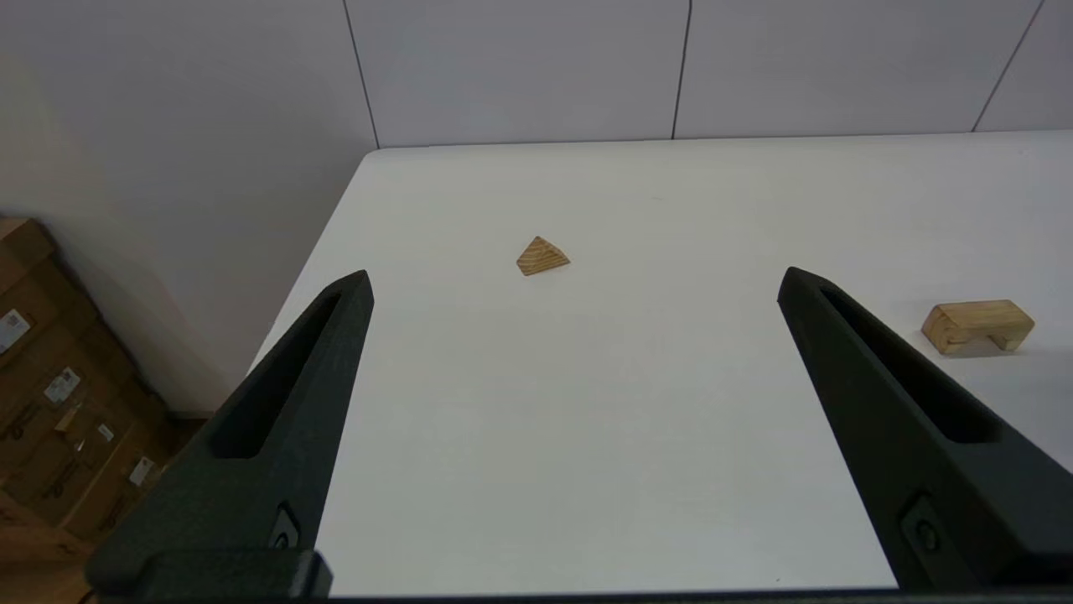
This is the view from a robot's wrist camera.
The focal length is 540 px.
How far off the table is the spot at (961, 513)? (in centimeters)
25.5cm
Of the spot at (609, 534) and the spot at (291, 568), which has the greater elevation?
the spot at (291, 568)
